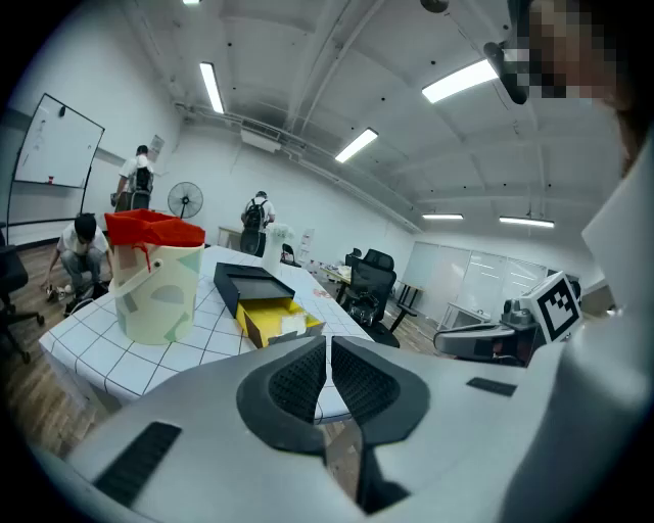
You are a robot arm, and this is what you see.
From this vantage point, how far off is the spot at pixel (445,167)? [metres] about 2.79 m
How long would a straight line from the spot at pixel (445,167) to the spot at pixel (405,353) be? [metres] about 4.49 m
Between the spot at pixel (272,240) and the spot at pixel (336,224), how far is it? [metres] about 3.79 m
